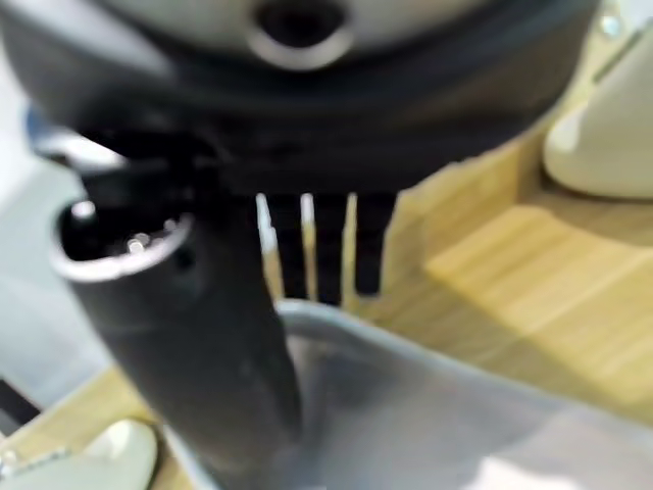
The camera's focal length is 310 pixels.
(1) Distance, the surface at (341,227) to the surface at (208,463)?
Solution: Best guess: 83mm.
(2) distance camera the surface at (221,108)
Solution: The depth is 46mm.
(3) Give me the depth of the surface at (208,463).
Solution: Close to 90mm.
(4) Range to the surface at (242,419)?
Solution: About 80mm.
(5) Give me the range from the camera to the surface at (317,186).
Solution: Close to 63mm.
(6) What distance separates the surface at (362,228) from the camera?
Solution: 108mm or so.
